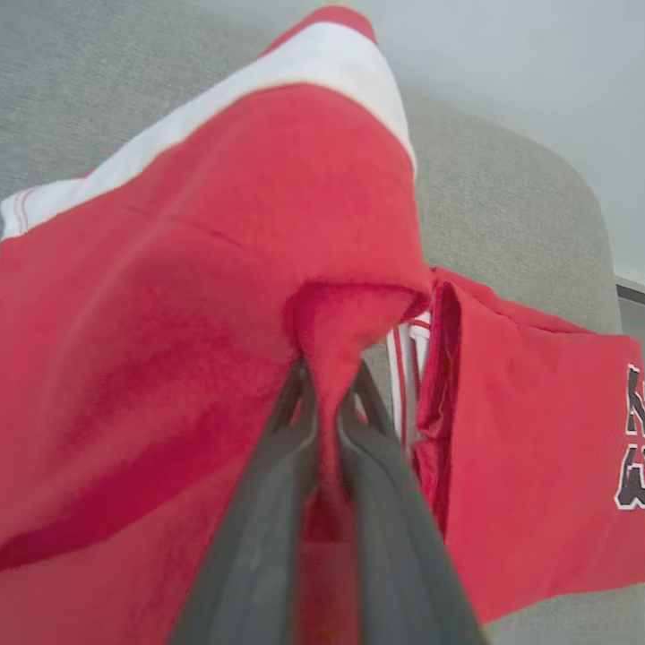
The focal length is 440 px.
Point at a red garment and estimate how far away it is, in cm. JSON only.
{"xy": [532, 451], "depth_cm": 22.8}
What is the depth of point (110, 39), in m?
0.232
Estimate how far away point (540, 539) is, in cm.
22.8
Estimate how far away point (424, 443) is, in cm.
21.2
